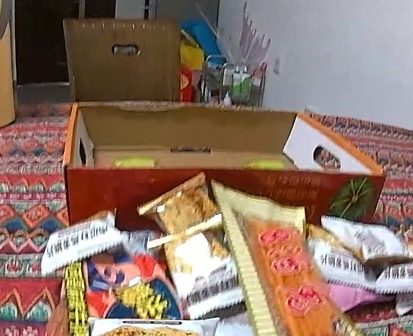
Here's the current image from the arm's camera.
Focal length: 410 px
Prompt: Guess how far the spot at pixel [252, 153] is from the lens. Report lengths in centimetres.
Response: Approx. 61.8 cm.

Prompt: Guess how far the open orange cardboard box at pixel [223, 155] is from the lens. Report lengths in centimetres.
Response: Approx. 59.5 cm.

Prompt: Guess how far the spot at pixel [318, 173] is from the lens. Report lengths in centimetres.
Response: Approx. 38.9 cm.

Prompt: Guess how far the spot at pixel [338, 103] is from the lens. Report lengths in centimetres.
Response: Approx. 160.9 cm.

Prompt: Guess how far the spot at pixel [235, 193] is from the lens. Report lengths in centimetres.
Response: Approx. 34.8 cm.

Prompt: Guess how far the spot at pixel [355, 101] is from the lens. Report lengths in centimetres.
Response: Approx. 148.8 cm.

Prompt: Could you estimate how far the spot at pixel [345, 210] is from the camera? Report lengths in centimetres.
Response: Approx. 41.9 cm.

Prompt: Could you estimate how far the spot at pixel [135, 74] is from the camera? Report lengths in centimetres.
Response: Approx. 132.6 cm.

